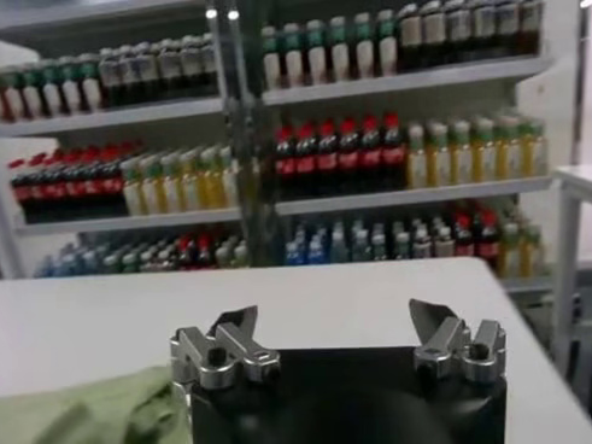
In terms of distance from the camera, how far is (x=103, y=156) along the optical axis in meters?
1.433

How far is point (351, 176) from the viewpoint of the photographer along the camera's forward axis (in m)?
1.305

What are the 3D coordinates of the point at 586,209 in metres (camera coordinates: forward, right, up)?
(1.709, 1.338, 0.058)

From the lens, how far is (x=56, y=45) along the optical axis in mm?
1575

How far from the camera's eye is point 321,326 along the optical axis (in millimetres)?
427

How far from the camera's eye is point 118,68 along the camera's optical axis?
4.455 ft

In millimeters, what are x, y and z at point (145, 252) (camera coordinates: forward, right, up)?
(1575, -581, -120)

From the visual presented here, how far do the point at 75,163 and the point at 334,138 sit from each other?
92.4 cm

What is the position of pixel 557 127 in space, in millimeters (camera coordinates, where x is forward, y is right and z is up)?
(1139, 797, 288)

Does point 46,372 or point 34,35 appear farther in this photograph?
point 34,35

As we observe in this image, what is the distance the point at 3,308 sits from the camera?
603 millimetres

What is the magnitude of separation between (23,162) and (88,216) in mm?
338

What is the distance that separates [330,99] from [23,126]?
1082mm

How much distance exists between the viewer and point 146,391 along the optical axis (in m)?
0.344

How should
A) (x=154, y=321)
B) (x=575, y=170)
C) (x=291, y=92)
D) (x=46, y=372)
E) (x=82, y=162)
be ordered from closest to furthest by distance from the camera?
1. (x=46, y=372)
2. (x=154, y=321)
3. (x=575, y=170)
4. (x=291, y=92)
5. (x=82, y=162)

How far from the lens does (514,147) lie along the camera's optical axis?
3.854ft

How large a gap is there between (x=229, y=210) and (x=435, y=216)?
746mm

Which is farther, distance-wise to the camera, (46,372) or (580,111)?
(580,111)

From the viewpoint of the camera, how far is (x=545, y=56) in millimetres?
1133

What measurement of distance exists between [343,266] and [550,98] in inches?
41.11

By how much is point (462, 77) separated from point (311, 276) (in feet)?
2.993

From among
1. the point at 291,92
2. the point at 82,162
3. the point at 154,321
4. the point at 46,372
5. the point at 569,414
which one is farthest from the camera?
the point at 82,162

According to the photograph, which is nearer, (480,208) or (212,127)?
(480,208)
